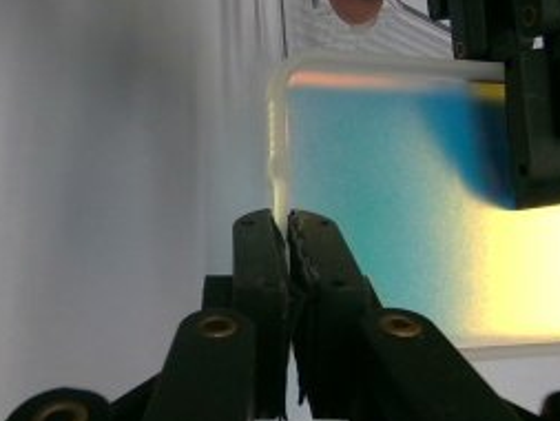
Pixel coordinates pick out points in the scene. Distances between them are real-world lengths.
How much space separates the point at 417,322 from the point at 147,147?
15.0 cm

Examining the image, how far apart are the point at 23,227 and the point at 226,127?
0.102 metres

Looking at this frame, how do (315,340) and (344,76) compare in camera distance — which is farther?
(344,76)

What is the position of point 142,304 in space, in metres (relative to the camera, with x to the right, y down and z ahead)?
(-0.052, 0.035, 0.176)

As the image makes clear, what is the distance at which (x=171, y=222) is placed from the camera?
194mm

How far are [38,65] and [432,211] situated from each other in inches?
6.24

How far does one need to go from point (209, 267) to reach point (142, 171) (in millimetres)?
48

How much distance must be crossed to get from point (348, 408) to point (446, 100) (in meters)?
0.131

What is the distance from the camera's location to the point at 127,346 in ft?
0.549

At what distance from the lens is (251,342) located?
0.068m

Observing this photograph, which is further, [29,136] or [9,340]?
[29,136]

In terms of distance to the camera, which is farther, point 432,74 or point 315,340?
point 432,74

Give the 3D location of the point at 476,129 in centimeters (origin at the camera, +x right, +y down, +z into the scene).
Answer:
(7.1, -2.9, 18.1)

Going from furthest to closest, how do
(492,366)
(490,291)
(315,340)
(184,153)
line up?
(492,366)
(184,153)
(490,291)
(315,340)

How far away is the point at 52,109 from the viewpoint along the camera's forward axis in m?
0.180

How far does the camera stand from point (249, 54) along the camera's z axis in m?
0.249

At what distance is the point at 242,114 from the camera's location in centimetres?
23.4

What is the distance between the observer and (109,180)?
0.184 m

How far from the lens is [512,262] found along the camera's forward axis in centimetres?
17.5

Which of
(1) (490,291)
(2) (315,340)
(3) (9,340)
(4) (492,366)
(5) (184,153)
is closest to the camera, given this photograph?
(2) (315,340)

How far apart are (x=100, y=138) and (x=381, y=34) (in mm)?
210

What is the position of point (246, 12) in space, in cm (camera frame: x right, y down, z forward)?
(-1.8, -10.5, 25.7)

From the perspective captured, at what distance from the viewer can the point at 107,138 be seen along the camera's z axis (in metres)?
0.189
